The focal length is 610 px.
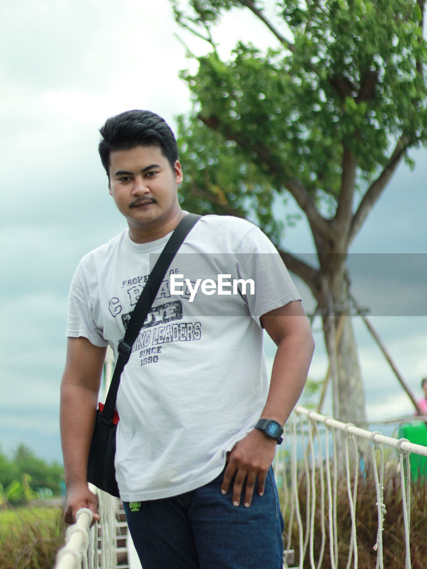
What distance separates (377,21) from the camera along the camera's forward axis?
7258 millimetres

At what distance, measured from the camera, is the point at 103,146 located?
1.85 m

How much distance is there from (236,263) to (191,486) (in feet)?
1.95

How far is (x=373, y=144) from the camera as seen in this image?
323 inches

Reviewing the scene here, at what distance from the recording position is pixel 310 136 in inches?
353

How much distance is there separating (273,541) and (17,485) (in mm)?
5998

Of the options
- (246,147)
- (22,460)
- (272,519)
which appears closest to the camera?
(272,519)

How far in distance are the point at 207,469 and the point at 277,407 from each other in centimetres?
24

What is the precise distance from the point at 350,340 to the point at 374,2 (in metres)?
5.11

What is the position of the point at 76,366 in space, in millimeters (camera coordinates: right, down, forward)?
(-429, 257, 1919)

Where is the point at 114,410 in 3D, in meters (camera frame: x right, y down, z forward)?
(-0.29, 0.37, 1.81)

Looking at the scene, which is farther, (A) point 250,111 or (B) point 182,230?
(A) point 250,111

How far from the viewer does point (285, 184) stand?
972 centimetres

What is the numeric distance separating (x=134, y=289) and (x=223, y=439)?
499mm

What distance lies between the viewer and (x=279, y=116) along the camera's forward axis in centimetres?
866

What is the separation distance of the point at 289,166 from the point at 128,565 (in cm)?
658

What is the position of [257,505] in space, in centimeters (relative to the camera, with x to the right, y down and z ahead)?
(11, 56, 155)

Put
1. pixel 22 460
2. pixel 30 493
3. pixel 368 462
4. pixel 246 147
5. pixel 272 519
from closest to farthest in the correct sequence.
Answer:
pixel 272 519 → pixel 30 493 → pixel 368 462 → pixel 246 147 → pixel 22 460

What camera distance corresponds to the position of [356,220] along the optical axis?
10086mm

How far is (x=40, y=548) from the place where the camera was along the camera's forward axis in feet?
13.1

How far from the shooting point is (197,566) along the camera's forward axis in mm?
1661

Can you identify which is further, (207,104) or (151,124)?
(207,104)
